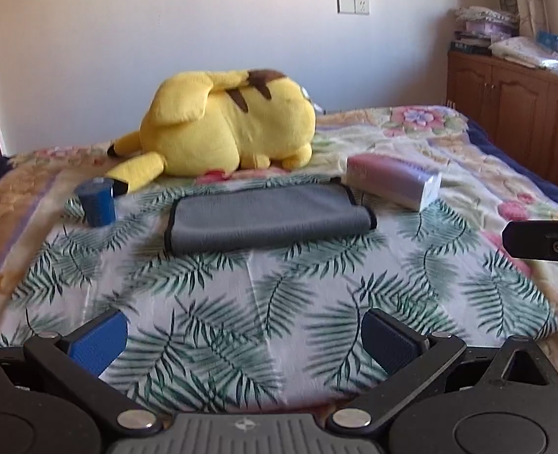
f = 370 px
| pixel [359, 86] distance from viewpoint | 1.8 meters |
| front-most of pixel [298, 71], pixel [187, 370] | pixel [187, 370] |
| pixel [37, 170] depth (from camera) | 0.8 meters |
| pixel [199, 37] depth from viewpoint | 1.5 meters |
| depth order pixel [347, 334] vs pixel [97, 91] - farther | pixel [97, 91] |
| line length pixel [199, 37] to pixel [347, 334] | 1.6 meters |
